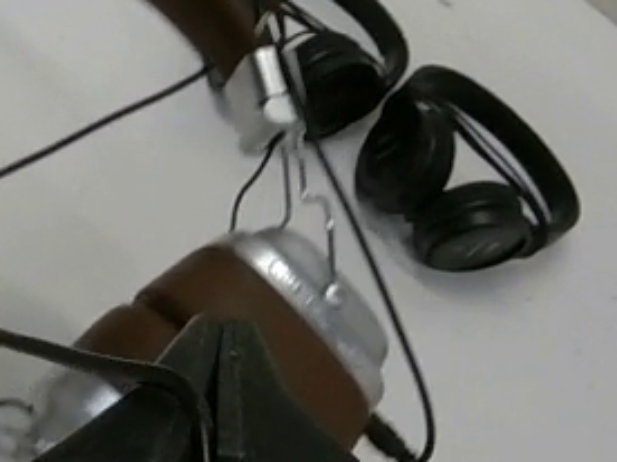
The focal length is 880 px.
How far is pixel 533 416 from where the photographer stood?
541 mm

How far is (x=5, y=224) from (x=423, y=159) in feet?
0.796

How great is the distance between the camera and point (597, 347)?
0.594 meters

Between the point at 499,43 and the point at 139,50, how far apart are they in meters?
0.316

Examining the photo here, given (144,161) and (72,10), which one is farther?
(72,10)

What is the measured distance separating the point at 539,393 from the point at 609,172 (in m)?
0.226

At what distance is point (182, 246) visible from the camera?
49.3cm

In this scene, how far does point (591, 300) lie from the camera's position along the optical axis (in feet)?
2.019

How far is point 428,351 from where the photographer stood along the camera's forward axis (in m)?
0.530

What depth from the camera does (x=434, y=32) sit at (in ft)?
2.279

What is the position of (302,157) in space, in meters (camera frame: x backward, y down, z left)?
(-0.563, -0.047, 0.004)

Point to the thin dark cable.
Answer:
(1,342)

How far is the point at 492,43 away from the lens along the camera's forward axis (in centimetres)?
72.0

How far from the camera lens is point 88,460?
83 millimetres

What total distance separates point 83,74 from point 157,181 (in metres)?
0.084

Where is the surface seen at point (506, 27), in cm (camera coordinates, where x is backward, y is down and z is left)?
(-73.8, -16.9, -16.3)
